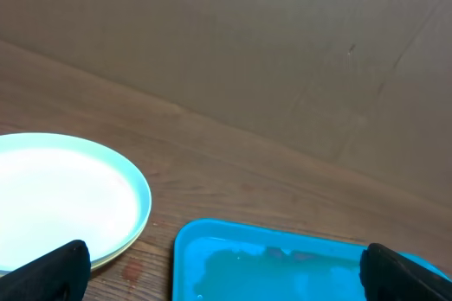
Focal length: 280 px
[INFO] the tray @ (294,277) left-right relation to gripper: right
[INFO] the plates @ (35,203) left-right relation to gripper: left
[INFO] gripper advance to level with the plates @ (35,203): 0.151 meters
[INFO] camera-to-tray @ (294,277) distance: 0.325 meters
